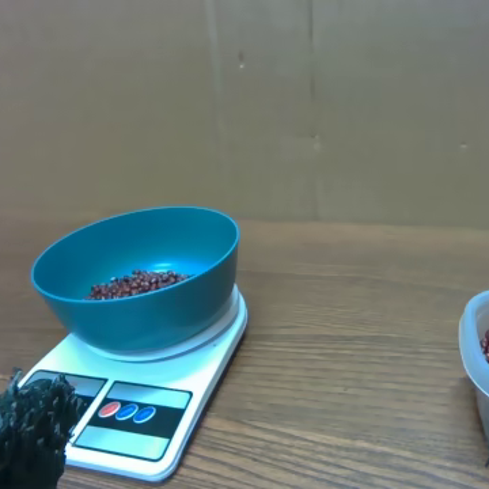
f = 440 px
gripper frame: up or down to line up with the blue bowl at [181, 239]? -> It's down in the gripper's frame.
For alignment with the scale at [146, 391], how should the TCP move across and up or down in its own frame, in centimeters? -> Go 10.9 cm left and 16.6 cm down.
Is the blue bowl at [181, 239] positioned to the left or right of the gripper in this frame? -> Hmm, left.
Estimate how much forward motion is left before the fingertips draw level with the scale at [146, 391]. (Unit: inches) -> The scale at [146, 391]: 7.0 in.
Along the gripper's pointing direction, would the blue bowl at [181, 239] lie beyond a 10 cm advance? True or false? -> true
